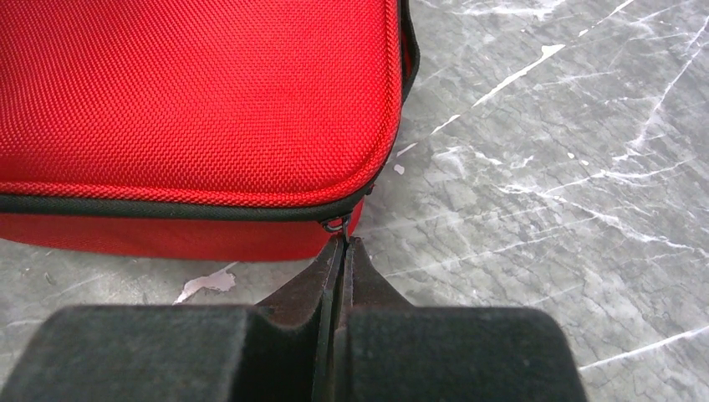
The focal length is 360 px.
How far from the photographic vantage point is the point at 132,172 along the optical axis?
0.404 feet

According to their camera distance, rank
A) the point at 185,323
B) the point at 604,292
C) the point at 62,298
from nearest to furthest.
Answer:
1. the point at 185,323
2. the point at 62,298
3. the point at 604,292

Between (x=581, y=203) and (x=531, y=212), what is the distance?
3.7 centimetres

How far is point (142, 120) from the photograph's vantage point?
0.13 m

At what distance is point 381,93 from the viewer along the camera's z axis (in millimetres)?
135

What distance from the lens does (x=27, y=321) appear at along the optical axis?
188mm

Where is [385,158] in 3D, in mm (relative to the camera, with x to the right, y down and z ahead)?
(8, -14, 129)

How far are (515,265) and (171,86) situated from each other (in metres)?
0.20

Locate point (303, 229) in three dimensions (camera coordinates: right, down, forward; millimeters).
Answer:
(-24, 12, 151)

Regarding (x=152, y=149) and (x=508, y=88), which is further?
(x=508, y=88)

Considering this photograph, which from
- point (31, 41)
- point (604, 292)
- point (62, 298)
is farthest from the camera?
point (604, 292)

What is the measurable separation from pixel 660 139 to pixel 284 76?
277mm

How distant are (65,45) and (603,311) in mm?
299

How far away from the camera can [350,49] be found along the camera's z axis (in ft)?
0.47

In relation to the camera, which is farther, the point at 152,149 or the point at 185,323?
the point at 152,149

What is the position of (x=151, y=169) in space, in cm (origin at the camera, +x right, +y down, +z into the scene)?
(-7.2, -1.0, 12.3)

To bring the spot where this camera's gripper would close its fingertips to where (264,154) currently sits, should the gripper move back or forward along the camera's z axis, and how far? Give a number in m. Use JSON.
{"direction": "back", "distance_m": 0.024}

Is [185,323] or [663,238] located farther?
[663,238]

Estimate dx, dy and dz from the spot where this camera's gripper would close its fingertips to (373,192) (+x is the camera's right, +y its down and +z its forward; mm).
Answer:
(13, -23, 79)

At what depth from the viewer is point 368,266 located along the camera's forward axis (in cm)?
10.8

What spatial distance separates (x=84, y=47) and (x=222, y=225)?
0.290 feet

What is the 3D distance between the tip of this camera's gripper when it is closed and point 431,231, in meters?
0.09

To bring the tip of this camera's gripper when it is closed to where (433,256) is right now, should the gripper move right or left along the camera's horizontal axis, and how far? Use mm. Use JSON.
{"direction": "right", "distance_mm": 49}

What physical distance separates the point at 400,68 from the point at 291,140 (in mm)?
51

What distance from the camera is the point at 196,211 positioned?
0.402ft

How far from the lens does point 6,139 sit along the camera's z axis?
0.12 metres

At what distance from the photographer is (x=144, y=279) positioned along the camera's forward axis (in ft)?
0.65
